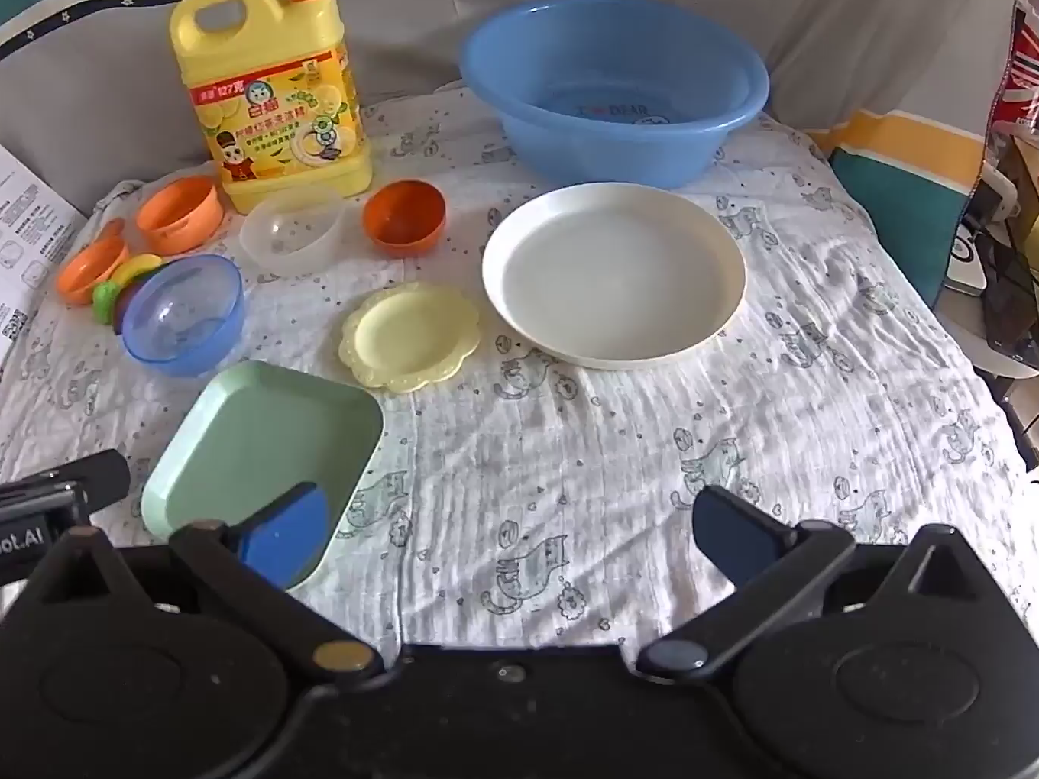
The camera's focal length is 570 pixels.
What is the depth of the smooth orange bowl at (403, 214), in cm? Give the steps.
Actual span ≈ 6.6 cm
Opposite edges: (362, 218), (445, 218)
Apparent span = 445 − 362 = 83 px
Depth = focal length × actual span / apparent span = 570 × 6.6 / 83 = 45.3 cm
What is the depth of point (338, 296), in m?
0.418
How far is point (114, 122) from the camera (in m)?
0.551
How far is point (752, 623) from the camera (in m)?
0.060
